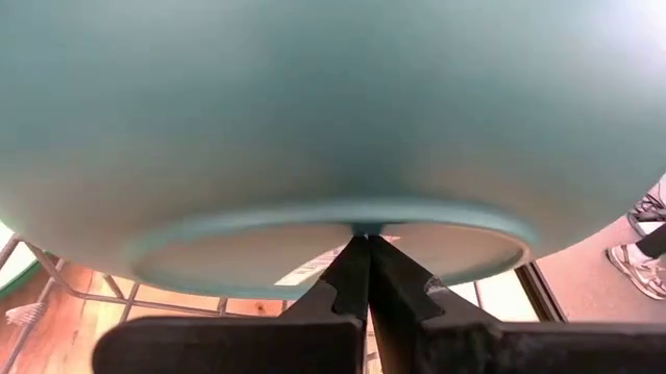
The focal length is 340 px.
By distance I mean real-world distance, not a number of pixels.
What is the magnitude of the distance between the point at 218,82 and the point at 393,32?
0.111 feet

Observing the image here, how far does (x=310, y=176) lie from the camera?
81 millimetres

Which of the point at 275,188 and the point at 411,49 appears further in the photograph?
the point at 275,188

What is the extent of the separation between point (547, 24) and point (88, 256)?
13.4 centimetres

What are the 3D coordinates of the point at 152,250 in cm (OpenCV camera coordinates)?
(-5.6, 2.0, 10.4)

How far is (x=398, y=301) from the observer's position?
0.07m

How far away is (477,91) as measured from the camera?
68 mm

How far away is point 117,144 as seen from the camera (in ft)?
0.24

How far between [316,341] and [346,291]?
0.03 meters

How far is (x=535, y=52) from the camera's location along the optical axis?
2.52 inches

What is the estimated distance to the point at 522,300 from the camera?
40.7 cm

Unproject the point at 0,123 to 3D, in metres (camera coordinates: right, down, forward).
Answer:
(-0.068, -0.013, 0.069)

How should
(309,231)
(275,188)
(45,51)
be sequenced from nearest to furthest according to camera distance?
(45,51)
(275,188)
(309,231)

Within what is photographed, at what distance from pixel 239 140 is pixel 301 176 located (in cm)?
1.7

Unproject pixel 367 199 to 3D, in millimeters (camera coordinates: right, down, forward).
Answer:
(9, 3, 87)

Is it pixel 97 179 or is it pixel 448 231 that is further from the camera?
pixel 448 231

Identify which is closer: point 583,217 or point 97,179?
point 97,179

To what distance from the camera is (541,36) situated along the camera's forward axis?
6.3 cm

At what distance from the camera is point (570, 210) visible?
3.87 inches

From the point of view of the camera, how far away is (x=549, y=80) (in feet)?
0.22

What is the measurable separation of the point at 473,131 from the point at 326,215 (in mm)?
41

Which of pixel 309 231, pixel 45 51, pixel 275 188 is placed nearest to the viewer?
pixel 45 51

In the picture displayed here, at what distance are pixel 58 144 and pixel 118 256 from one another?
4.6 centimetres
